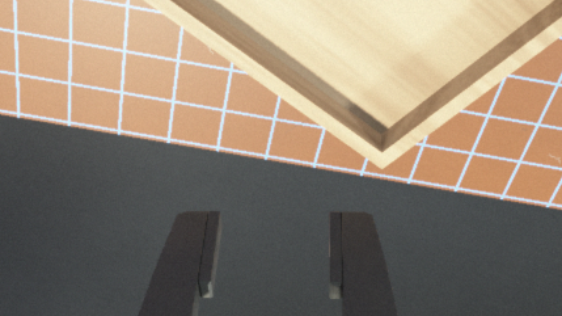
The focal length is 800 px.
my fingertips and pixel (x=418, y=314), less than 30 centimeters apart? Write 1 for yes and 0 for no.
1
